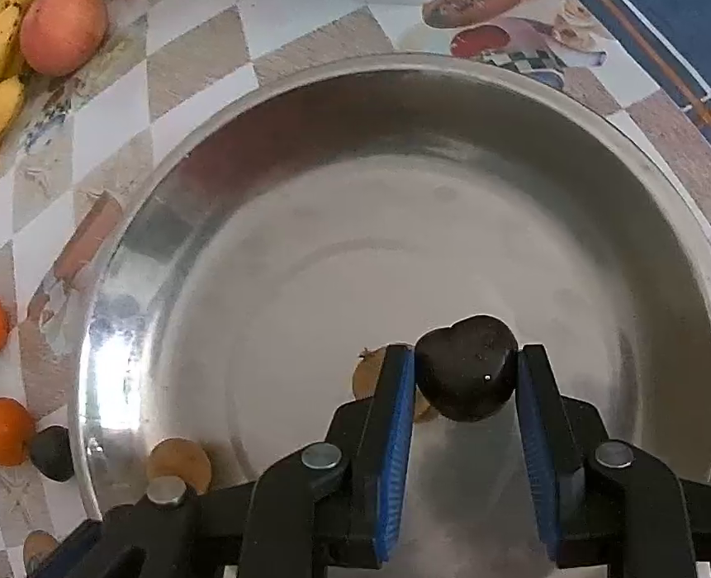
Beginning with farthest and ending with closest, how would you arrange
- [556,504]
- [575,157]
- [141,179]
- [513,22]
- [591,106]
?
[141,179] → [513,22] → [591,106] → [575,157] → [556,504]

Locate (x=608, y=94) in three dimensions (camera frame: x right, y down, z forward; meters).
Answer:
(0.097, -0.076, 0.169)

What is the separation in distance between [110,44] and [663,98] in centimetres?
35.0

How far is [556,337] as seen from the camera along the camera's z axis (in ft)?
0.506

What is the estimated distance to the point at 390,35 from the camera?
0.709 ft

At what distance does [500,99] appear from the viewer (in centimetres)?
15.4

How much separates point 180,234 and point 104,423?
85 millimetres

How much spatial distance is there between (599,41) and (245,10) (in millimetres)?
197

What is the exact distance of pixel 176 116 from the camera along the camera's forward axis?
0.247 m

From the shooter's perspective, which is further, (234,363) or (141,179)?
(141,179)

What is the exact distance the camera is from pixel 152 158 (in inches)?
9.63

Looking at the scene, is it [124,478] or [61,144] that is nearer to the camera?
[124,478]

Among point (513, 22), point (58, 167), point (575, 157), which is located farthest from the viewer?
point (58, 167)

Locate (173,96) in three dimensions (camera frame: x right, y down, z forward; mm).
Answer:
(-105, -101, 254)

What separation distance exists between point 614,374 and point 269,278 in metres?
0.132

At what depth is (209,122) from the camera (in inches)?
7.53

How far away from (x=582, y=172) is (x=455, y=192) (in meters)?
0.049

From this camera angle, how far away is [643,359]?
0.447 ft

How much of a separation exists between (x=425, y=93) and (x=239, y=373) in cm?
12.7

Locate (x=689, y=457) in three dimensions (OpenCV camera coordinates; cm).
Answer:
(8.8, 5.0, 11.1)

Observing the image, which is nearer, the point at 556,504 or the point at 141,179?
the point at 556,504

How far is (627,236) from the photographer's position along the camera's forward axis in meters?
0.138

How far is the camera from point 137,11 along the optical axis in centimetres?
30.7
